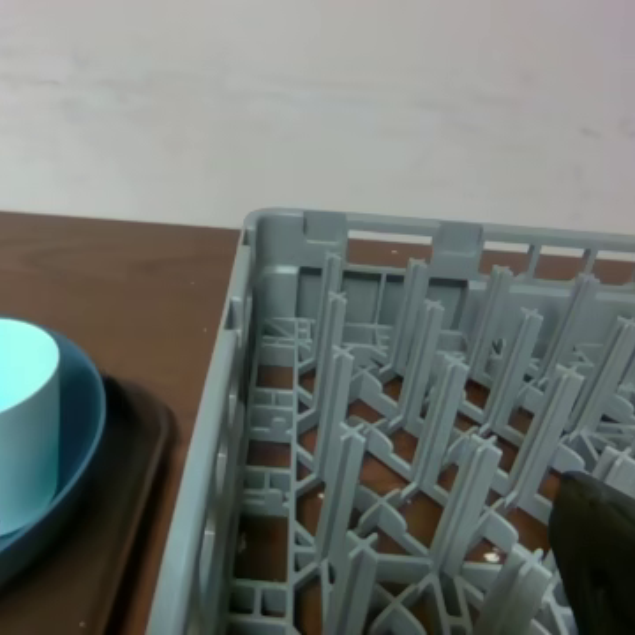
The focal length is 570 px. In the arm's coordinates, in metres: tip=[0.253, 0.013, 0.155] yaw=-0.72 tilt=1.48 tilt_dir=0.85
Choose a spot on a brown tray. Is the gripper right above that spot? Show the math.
Brown tray: at (59, 600)
Where the gripper would land: below the image
Offset right in the image ≈ -0.082 m
Offset up in the image ≈ 0.086 m
Image right, in the arm's axes = (cos(yaw), sin(yaw)) = (cos(-0.72), sin(-0.72)) = (0.752, -0.659)
Image up, in the arm's axes = (-sin(yaw), cos(yaw)) = (0.659, 0.752)
Move = offset right × image right + offset up × image up = -0.082 × (0.752, -0.659) + 0.086 × (0.659, 0.752) = (-0.005, 0.119) m
Goal = tip + move = (0.253, 0.013) + (-0.005, 0.119) = (0.248, 0.132) m
Length of the move = √((-0.005)² + 0.119²) = 0.119 m
Lined up (within 0.02 m)? 0.119 ≥ 0.02, so no
